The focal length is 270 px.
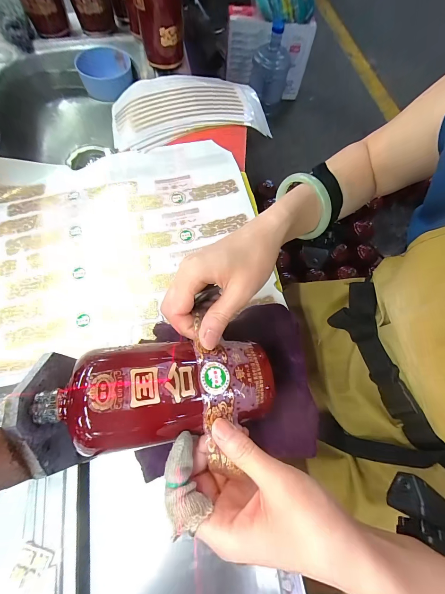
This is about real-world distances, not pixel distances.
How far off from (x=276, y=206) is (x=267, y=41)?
1712mm

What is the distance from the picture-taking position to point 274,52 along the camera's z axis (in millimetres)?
1398

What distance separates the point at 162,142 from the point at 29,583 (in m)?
0.576

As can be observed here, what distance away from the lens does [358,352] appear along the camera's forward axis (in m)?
0.367

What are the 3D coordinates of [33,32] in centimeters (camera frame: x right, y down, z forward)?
(-40.4, -56.4, 57.0)

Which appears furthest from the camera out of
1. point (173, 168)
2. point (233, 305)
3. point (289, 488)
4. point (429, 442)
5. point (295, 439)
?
point (173, 168)

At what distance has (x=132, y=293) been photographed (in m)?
0.356

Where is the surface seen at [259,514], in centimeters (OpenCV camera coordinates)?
(2.5, 14.5, 17.8)

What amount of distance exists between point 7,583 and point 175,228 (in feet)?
1.356

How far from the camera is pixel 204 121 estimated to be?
481 millimetres

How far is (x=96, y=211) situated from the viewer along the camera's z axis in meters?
0.393

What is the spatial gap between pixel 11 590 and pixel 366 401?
0.411 metres

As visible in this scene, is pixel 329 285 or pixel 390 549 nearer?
pixel 390 549

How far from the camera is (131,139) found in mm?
454

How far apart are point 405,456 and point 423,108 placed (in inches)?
15.09

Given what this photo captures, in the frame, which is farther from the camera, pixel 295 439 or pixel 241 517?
pixel 295 439

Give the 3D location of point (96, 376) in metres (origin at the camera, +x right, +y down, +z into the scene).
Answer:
(-0.092, 0.057, 0.194)

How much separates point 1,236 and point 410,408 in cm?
57.3

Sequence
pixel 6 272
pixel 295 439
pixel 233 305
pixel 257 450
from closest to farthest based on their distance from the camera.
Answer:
pixel 257 450 → pixel 233 305 → pixel 295 439 → pixel 6 272

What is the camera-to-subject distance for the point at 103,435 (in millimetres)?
199

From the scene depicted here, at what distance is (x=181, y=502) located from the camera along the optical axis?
0.610ft

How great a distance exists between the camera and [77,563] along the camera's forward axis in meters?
0.260

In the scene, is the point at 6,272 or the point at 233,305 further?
the point at 6,272
